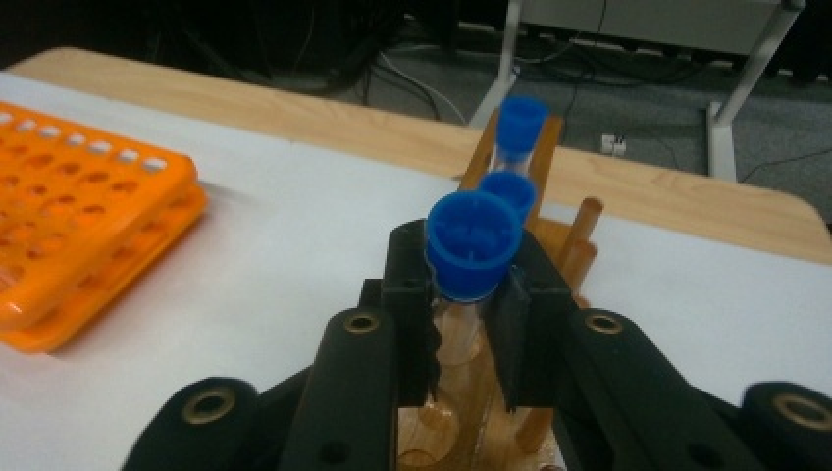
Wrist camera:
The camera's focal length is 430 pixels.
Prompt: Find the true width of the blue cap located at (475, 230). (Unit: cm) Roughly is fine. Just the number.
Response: 2

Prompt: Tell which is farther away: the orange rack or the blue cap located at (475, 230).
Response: orange rack

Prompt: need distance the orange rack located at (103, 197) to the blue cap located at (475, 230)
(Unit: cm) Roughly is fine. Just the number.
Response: 23

